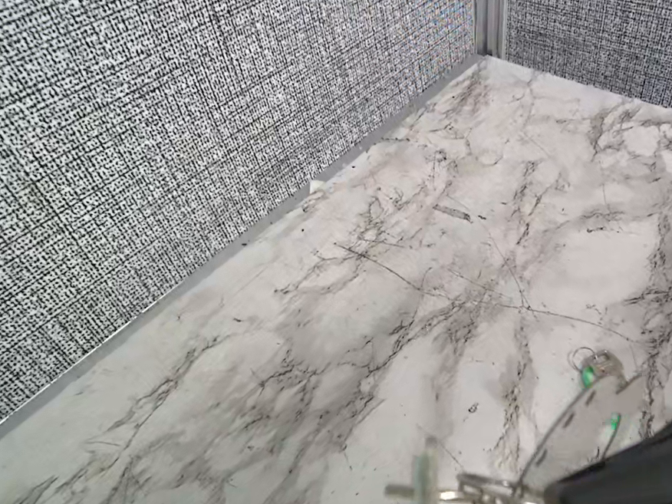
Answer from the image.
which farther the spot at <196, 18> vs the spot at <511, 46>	The spot at <511, 46>
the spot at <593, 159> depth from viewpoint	52.9 cm
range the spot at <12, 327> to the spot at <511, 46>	69.7 cm
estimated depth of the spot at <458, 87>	67.7 cm
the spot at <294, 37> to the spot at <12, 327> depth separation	8.3 cm
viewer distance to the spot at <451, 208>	52.0 cm
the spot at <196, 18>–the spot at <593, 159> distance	41.8 cm
